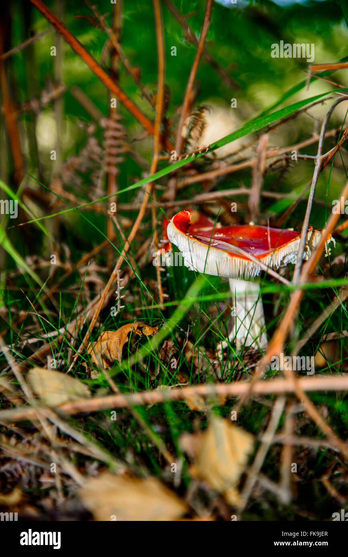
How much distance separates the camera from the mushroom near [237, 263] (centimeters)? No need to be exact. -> Around 23 cm.
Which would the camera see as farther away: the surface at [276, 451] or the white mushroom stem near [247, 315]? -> The white mushroom stem near [247, 315] is farther.
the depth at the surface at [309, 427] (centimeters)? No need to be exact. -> The surface at [309, 427] sits about 20 cm away.
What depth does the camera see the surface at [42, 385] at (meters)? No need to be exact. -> 0.19 m from the camera.
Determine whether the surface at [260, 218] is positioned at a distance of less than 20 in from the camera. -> Yes.
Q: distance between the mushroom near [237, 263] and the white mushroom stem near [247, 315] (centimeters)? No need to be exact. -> Looks like 7 cm.
